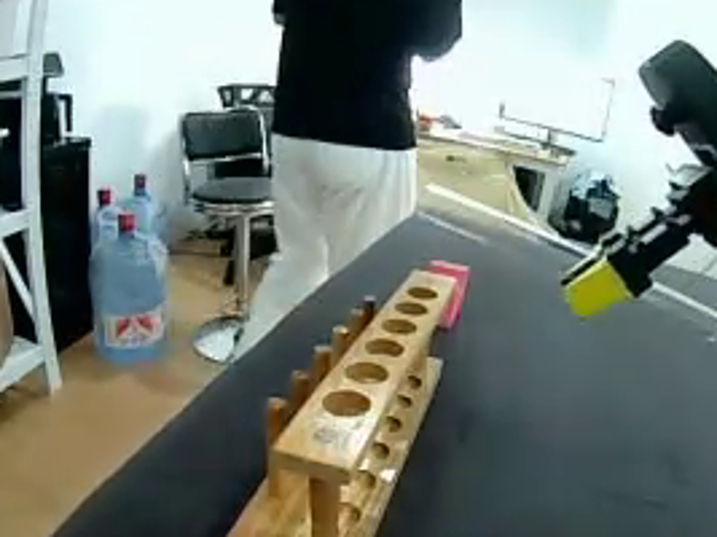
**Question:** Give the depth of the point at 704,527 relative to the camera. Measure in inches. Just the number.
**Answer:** 11.5

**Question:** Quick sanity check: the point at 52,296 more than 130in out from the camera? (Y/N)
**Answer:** N

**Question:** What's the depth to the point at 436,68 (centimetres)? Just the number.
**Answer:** 285.6

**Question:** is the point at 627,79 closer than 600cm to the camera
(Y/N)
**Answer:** Y

